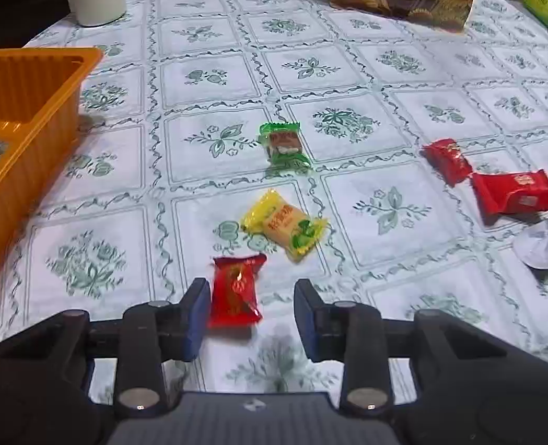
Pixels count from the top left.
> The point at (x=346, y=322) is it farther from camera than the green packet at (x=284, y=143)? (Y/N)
N
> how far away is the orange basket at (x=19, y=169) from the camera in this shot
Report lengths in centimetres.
20.0 centimetres
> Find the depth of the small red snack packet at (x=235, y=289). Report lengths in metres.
0.192 metres
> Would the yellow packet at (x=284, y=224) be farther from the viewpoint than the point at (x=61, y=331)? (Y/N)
Y
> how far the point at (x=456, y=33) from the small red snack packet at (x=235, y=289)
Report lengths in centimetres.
44.7 centimetres
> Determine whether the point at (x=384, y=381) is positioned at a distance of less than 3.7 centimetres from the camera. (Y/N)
N
